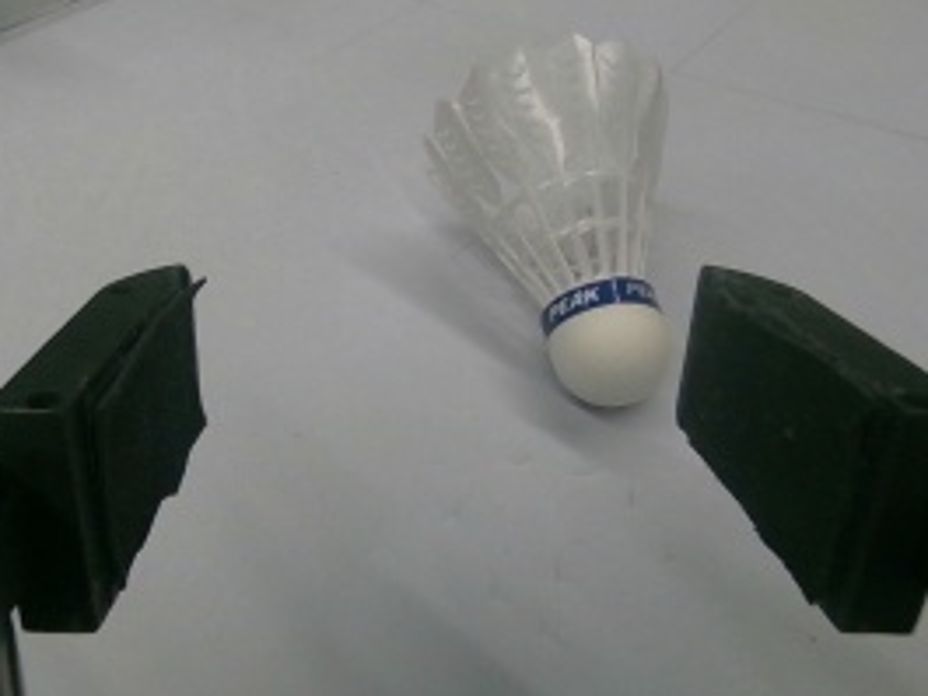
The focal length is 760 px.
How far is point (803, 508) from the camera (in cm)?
8.1
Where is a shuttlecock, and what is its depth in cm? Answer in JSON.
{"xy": [548, 131], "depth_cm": 17.6}
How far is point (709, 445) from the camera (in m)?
0.099
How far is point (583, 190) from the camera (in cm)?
16.9
